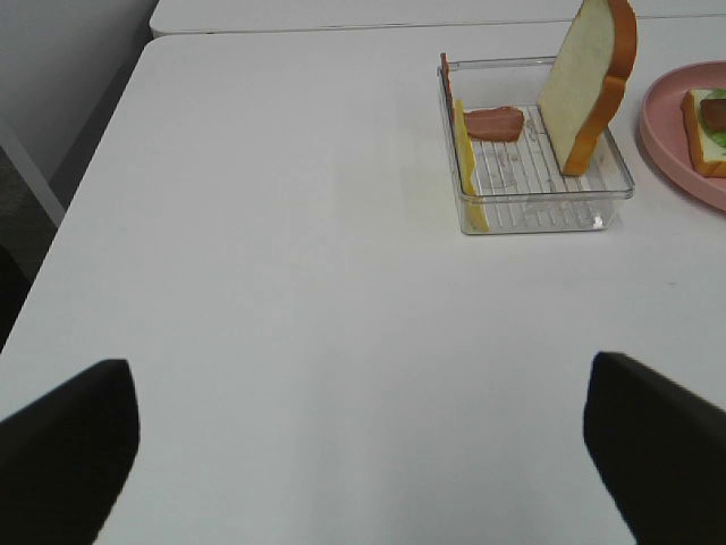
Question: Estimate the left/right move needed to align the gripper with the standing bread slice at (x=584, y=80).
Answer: Just about 19.2 centimetres to the right.

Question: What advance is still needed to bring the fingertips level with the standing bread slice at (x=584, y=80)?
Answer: Approx. 38.5 centimetres.

